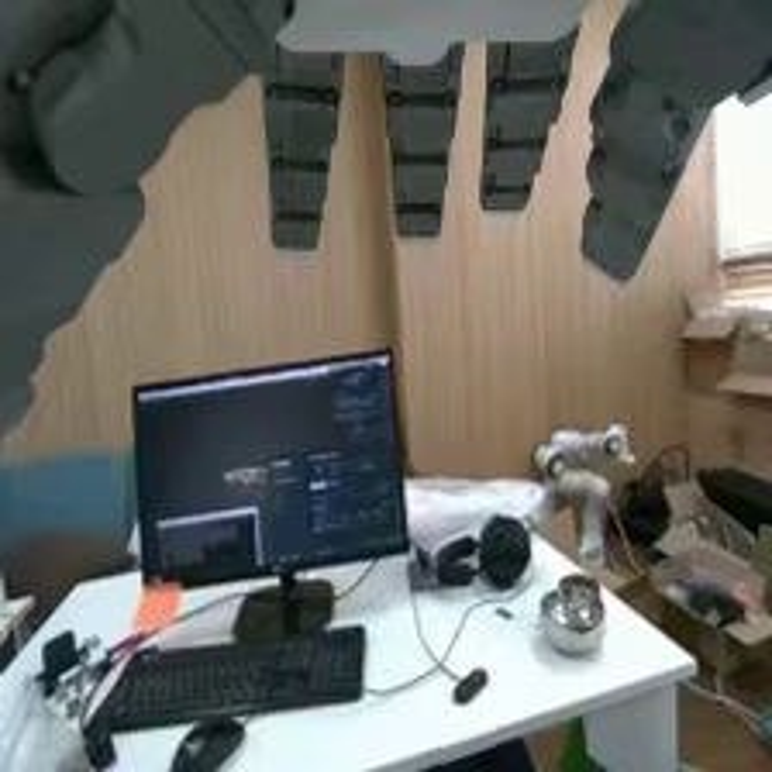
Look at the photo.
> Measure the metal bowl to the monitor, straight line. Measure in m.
0.611 metres
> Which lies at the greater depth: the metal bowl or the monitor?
the monitor
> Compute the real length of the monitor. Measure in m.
0.526 metres
